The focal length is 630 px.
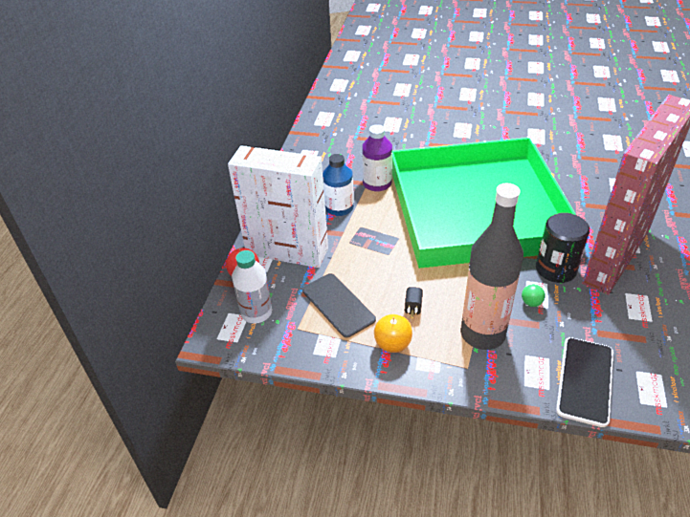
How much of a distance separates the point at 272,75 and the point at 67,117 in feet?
3.23

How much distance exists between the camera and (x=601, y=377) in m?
0.98

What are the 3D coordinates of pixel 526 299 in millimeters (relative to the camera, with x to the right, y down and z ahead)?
(311, 70, 1084)

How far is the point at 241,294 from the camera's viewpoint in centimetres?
105.3

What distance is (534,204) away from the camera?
129.6cm

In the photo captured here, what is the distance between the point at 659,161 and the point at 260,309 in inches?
26.25

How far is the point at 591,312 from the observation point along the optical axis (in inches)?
42.90

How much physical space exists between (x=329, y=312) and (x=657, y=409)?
0.53 m

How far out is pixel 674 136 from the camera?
967 mm

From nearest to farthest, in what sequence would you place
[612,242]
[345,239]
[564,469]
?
[612,242]
[345,239]
[564,469]

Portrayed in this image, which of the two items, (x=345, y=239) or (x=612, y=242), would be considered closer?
(x=612, y=242)

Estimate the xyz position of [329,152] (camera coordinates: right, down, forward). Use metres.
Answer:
(-0.036, -0.246, 1.464)

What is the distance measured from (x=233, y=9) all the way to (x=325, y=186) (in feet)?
1.87

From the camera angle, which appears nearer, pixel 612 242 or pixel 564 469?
pixel 612 242

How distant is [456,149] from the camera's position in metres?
1.38

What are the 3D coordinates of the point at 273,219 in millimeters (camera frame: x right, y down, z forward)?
(-129, -71, 1137)

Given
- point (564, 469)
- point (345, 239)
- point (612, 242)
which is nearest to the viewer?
point (612, 242)

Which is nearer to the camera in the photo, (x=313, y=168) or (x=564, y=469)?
(x=313, y=168)

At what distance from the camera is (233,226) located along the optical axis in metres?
1.69

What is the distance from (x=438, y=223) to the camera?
4.148ft

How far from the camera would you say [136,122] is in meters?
1.15

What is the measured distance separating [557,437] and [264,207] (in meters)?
0.98

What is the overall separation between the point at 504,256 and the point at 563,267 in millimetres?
258
